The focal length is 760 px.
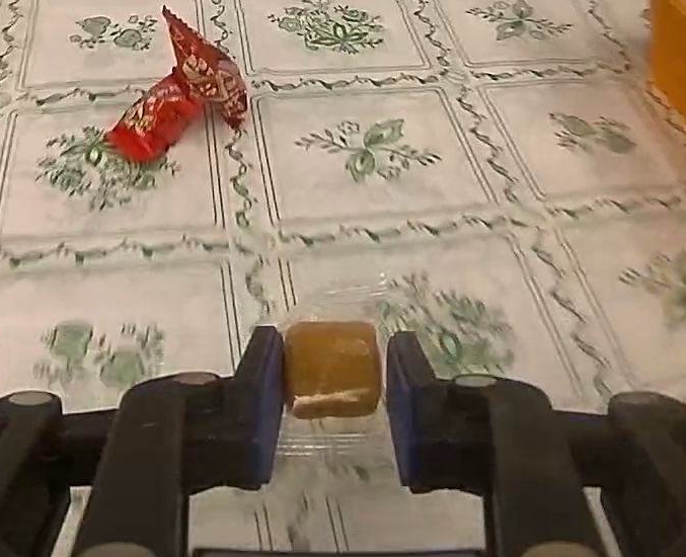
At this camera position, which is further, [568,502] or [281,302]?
[281,302]

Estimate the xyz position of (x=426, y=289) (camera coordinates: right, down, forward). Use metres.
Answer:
(0.027, 0.004, 0.247)

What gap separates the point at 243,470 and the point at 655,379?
0.172m

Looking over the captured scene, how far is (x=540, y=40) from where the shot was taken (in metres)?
0.350

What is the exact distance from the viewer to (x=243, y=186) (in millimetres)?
269

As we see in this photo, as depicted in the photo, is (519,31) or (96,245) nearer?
(96,245)

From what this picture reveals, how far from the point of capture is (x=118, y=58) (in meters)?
0.309

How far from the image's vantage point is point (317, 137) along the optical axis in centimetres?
29.0

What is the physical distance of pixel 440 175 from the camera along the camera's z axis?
0.925 ft

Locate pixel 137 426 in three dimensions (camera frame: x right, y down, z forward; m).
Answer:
(-0.025, 0.019, 0.090)

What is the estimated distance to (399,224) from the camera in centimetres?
26.4

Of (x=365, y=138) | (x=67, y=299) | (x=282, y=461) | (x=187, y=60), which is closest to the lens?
(x=282, y=461)

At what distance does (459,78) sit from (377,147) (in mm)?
64

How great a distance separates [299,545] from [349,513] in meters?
0.016

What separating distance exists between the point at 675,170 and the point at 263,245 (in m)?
0.176

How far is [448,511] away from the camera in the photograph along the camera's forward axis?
0.197 m

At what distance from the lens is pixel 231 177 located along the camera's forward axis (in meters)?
0.271

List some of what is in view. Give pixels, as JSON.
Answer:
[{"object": "clear wrapper", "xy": [329, 369]}]
